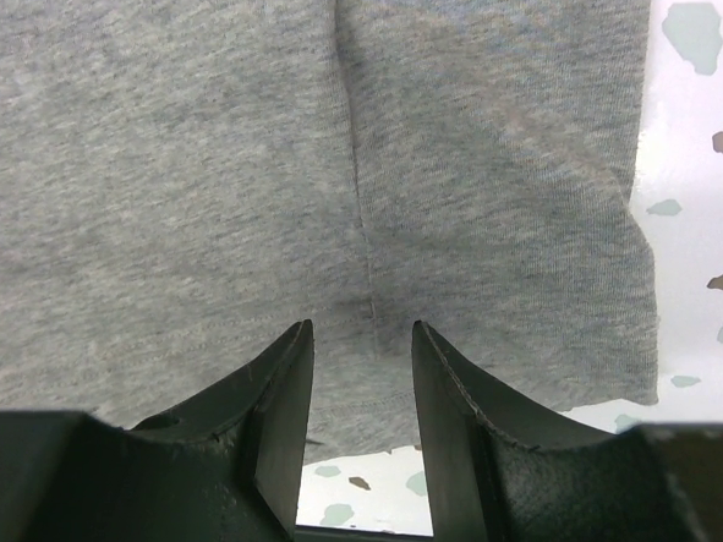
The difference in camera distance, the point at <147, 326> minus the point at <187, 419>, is 11.9 cm.
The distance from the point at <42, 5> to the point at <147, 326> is 11.3 cm.
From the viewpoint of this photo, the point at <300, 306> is 17.5 cm away.
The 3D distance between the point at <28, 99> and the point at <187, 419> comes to 14.3 cm.
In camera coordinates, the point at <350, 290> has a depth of 16.9 cm.
